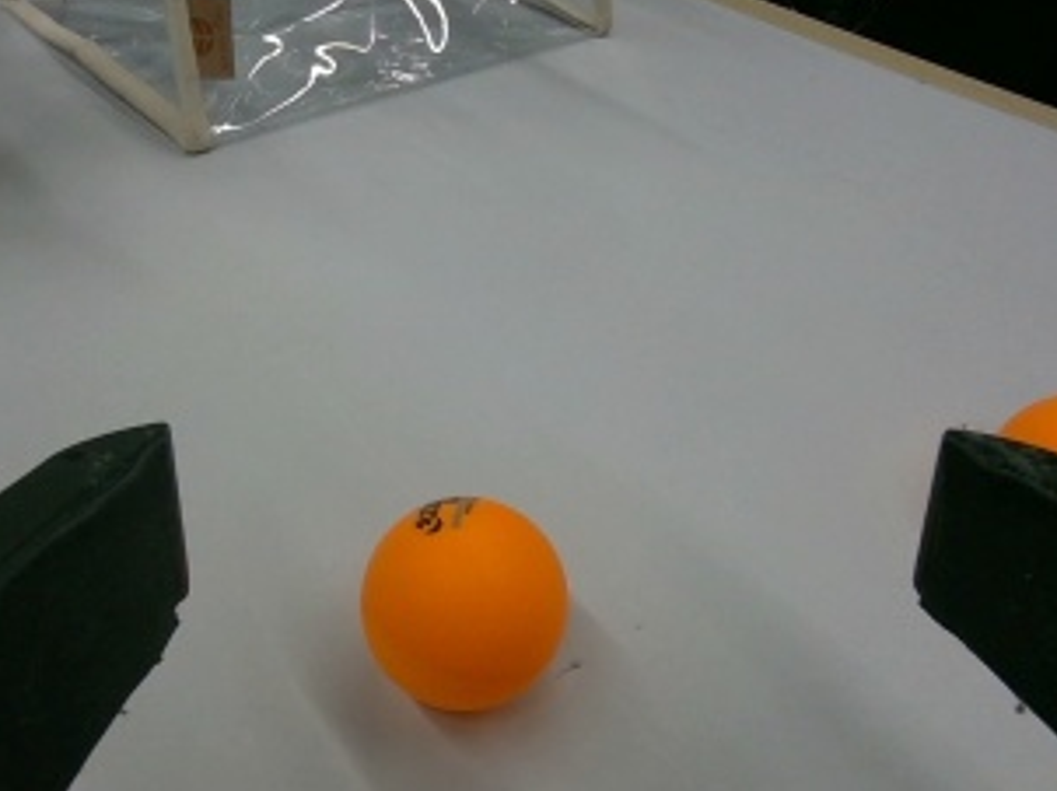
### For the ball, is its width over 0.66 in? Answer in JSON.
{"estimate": true}

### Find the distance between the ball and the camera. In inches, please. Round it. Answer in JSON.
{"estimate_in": 5}

